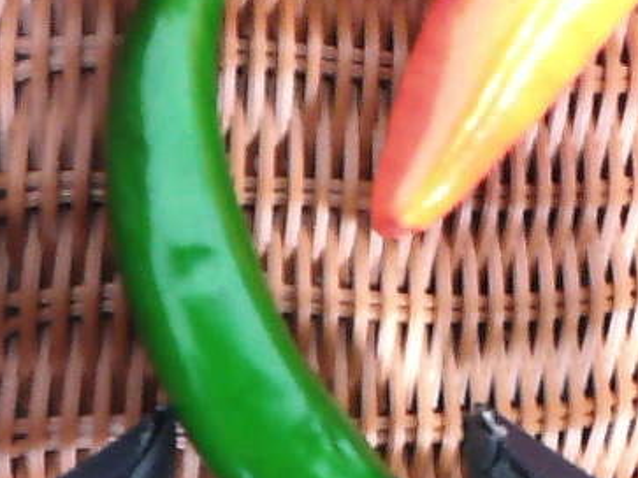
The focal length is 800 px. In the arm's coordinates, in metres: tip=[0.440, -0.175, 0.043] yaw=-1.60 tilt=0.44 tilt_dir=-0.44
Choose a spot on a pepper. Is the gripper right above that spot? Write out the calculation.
Pepper: pixel (231, 359)
Spot straight below the gripper: (306, 419)
Offset right in the picture ≈ -0.015 m
Offset up in the picture ≈ 0.014 m
Picture right, in the arm's axes = (cos(yaw), sin(yaw)) = (cos(-1.60), sin(-1.60)) = (-0.029, -1.000)
Picture up, in the arm's axes = (-sin(yaw), cos(yaw)) = (1.000, -0.029)
Move = offset right · picture right + offset up · picture up = -0.015 · (-0.029, -1.000) + 0.014 · (1.000, -0.029) = (0.014, 0.015) m
Target = tip + move = (0.440, -0.175) + (0.014, 0.015) = (0.454, -0.160) m
Distance to move = √(0.014² + 0.015²) = 0.021 m
Lined up (within 0.02 m)? 0.021 ≥ 0.02, so no
